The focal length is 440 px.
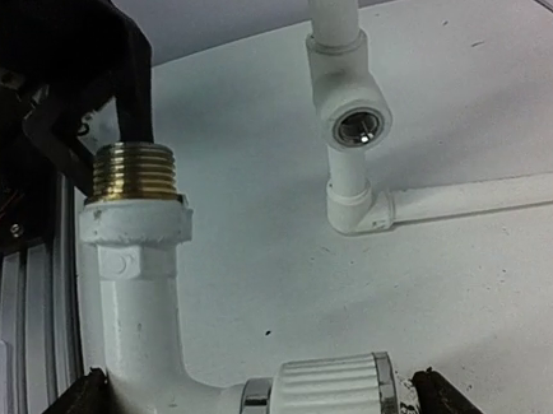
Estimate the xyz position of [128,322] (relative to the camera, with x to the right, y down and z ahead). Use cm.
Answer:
(-3.2, 2.6, 9.1)

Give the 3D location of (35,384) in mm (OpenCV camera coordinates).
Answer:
(-187, 142, 292)

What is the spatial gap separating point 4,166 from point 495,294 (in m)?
0.460

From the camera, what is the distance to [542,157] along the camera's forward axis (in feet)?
1.239

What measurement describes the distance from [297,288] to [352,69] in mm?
176

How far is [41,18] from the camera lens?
137 millimetres

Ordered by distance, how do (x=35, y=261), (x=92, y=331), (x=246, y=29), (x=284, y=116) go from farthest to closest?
(x=246, y=29) → (x=284, y=116) → (x=35, y=261) → (x=92, y=331)

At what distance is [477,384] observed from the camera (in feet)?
0.874

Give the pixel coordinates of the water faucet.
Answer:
(139, 308)

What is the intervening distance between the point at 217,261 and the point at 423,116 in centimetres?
25.4

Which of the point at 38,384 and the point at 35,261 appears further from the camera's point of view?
the point at 35,261

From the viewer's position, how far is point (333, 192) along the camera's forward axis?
0.319m

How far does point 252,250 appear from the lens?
14.14 inches

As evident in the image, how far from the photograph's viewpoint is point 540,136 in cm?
39.2

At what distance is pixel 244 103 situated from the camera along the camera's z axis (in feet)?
1.571

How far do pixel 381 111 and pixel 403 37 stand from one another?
1.209 ft

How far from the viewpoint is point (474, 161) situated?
0.386 m

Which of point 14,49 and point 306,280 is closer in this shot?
point 14,49
